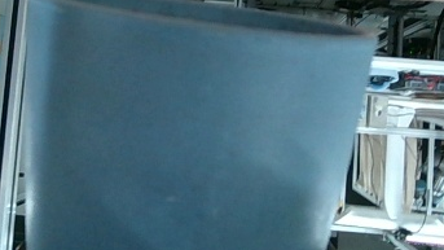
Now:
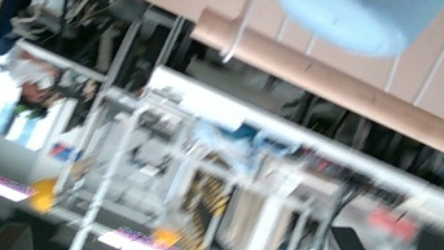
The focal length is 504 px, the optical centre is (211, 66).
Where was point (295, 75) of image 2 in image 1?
out of view
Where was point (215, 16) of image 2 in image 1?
out of view
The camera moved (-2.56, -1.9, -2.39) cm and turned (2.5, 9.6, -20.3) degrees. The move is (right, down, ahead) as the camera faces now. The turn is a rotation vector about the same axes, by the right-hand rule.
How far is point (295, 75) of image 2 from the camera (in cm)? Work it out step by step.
In image 1: out of view, so can't triangulate
Estimated depth ≈ 21.7 cm
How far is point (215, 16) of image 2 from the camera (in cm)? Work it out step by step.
In image 1: out of view, so can't triangulate
Estimated depth ≈ 21.4 cm
